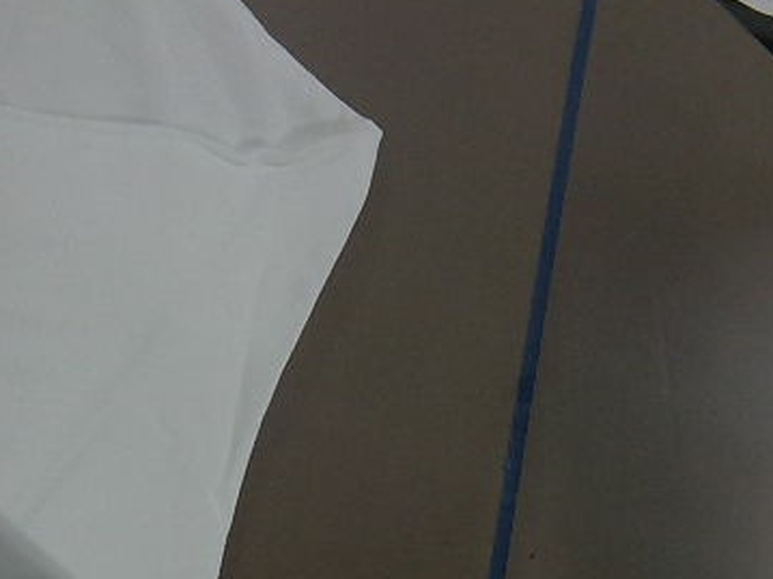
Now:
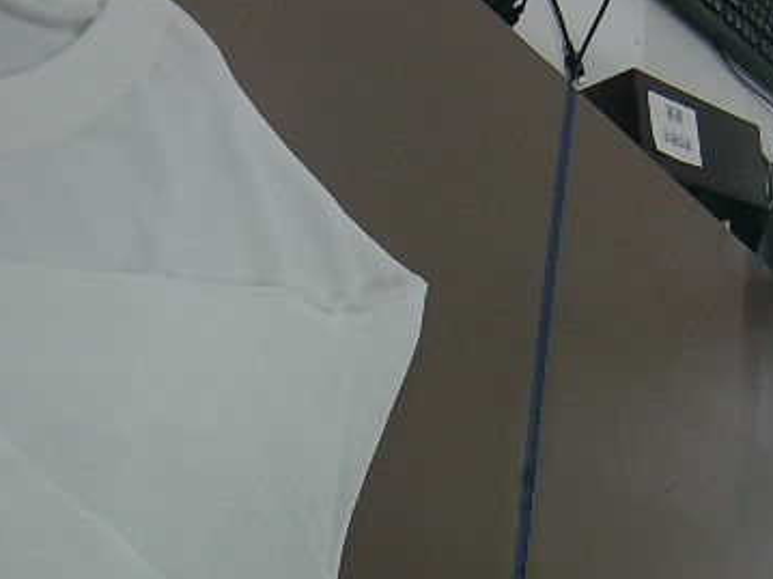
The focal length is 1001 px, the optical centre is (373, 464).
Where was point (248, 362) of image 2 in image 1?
[112, 225]
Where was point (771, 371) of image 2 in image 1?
out of view
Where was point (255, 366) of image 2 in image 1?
[122, 232]
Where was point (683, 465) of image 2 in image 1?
[736, 382]
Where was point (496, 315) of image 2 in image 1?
[486, 182]
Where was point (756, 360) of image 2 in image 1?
out of view
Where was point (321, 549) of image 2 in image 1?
[217, 476]
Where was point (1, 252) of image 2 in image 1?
out of view
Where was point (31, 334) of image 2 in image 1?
out of view
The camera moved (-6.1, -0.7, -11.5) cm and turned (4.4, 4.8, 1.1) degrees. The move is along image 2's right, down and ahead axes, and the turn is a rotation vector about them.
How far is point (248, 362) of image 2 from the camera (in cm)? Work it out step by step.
Match in image 1: (112, 225)
Lens distortion: small
With the camera's turn undone = (112, 225) rotated by (-4.4, -4.8, -1.1) degrees = (21, 306)
Parallax in x = 21 − 248 = -227 px
Pixels from centre = 21 − 373 = -352 px
Depth = (focal length × move right − pixels from centre × move ahead) / parallax = (1001 × (-6.1) − (-352) × (-11.5)) / (-227) = (-6106.1 − 4048) / (-227) = -10154.1 / (-227) = 44.7 cm
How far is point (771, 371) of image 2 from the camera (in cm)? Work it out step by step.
Match in image 1: out of view, so can't triangulate
Depth ≈ 84.2 cm
